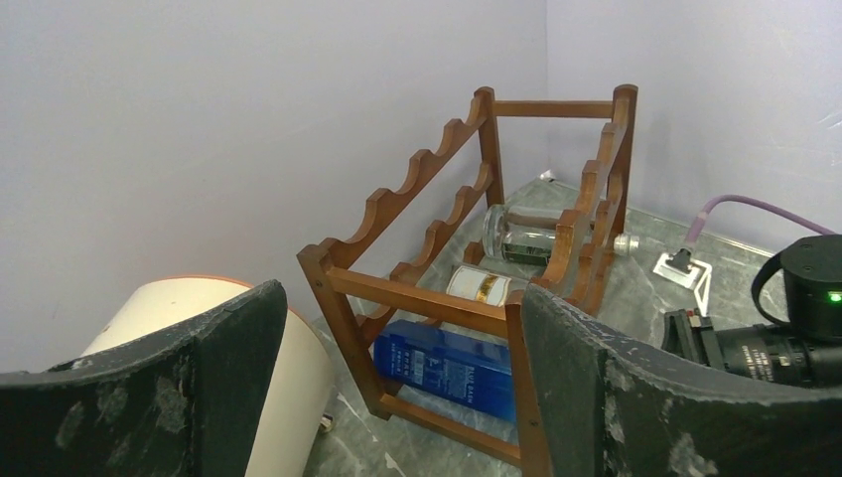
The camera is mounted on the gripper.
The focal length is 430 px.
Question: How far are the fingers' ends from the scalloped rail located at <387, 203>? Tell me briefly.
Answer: 0.334 meters from the fingertips.

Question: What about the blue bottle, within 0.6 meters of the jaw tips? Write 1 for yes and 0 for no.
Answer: 1

